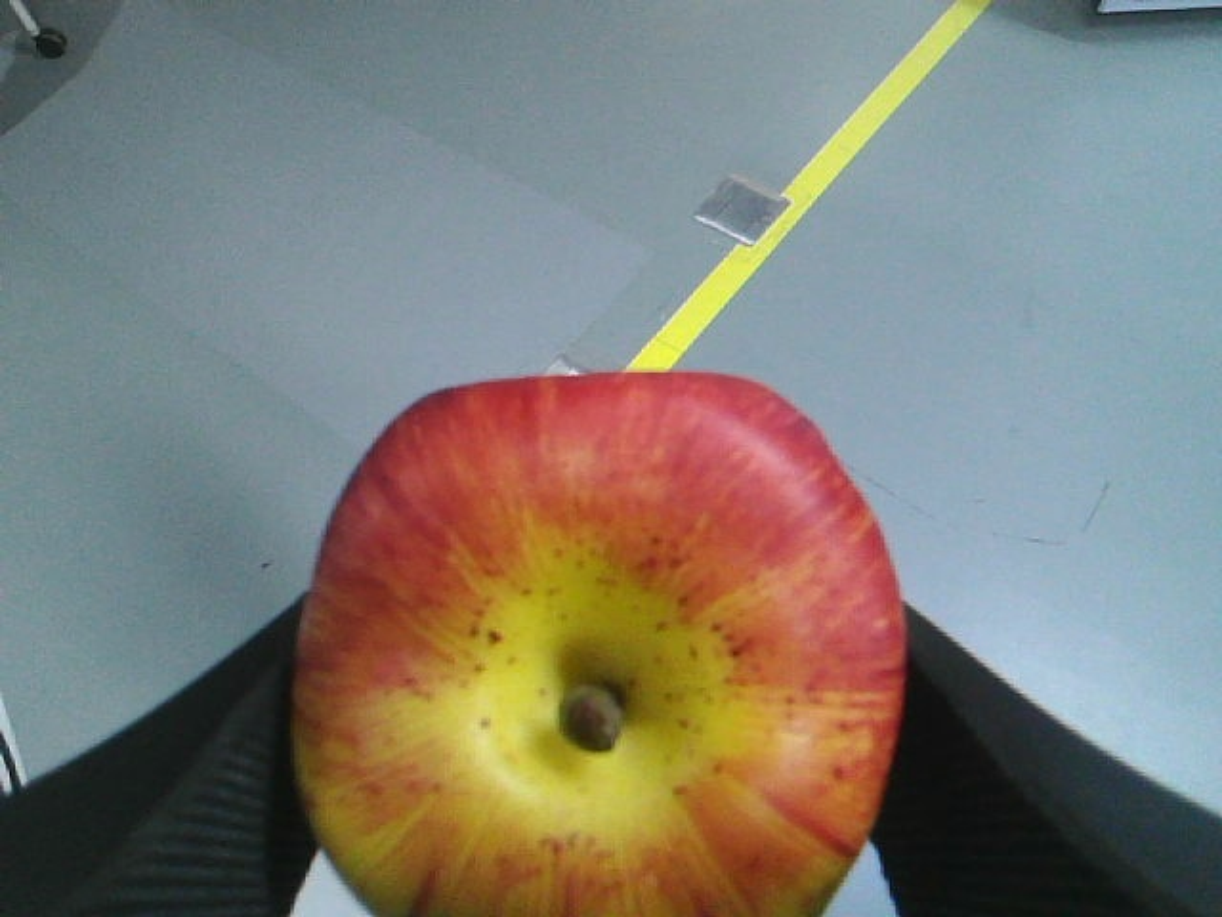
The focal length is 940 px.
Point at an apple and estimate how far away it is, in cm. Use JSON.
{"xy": [600, 673], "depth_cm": 10.0}
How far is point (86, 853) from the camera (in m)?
0.07
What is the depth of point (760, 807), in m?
0.09
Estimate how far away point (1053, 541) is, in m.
1.18
